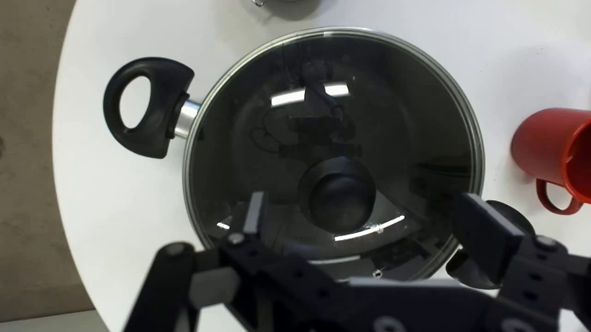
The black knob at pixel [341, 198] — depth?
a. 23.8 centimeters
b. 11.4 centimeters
a
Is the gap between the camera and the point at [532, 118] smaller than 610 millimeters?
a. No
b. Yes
b
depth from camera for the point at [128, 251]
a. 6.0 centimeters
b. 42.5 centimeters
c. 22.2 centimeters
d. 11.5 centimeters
b
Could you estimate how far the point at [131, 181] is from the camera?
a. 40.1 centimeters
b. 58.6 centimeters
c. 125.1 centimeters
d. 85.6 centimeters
a
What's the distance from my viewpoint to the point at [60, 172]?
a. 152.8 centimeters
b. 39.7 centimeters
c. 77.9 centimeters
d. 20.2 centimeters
b
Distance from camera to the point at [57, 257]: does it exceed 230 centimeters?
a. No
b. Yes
a
